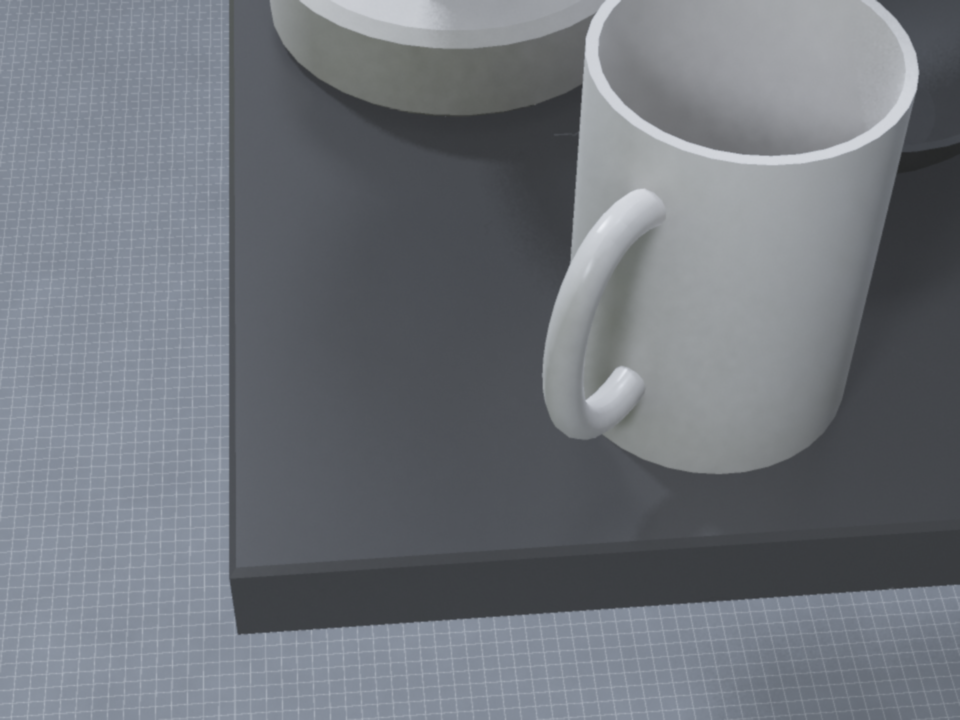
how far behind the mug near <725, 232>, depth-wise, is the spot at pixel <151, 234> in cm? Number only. 114.2
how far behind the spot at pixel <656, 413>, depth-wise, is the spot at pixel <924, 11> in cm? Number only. 12.7
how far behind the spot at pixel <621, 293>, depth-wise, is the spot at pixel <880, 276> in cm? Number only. 8.7
